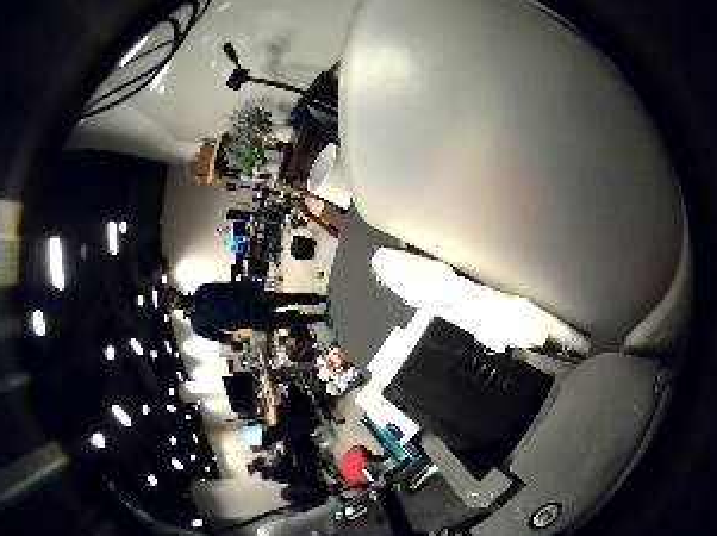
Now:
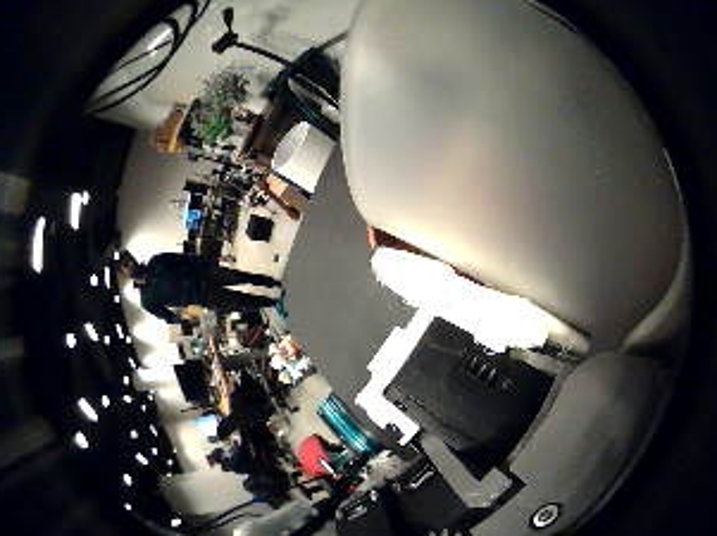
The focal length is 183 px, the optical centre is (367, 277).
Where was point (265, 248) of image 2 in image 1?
[309, 266]
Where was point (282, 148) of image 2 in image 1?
[315, 171]
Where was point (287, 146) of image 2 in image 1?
[319, 169]
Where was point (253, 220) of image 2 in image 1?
[296, 241]
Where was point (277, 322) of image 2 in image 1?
[324, 336]
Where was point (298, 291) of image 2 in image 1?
[342, 303]
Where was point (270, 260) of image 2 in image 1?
[315, 278]
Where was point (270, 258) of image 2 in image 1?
[314, 275]
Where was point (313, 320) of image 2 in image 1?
[356, 329]
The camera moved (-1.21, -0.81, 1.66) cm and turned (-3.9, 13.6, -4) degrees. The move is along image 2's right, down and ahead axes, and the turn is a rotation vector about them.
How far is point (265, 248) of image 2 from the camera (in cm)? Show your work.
In image 1: (309, 266)
Lens distortion: too large to triangulate
Depth: about 251.2 cm
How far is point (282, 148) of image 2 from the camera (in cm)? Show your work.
In image 1: (315, 171)
Lens distortion: too large to triangulate
Depth: about 79.0 cm
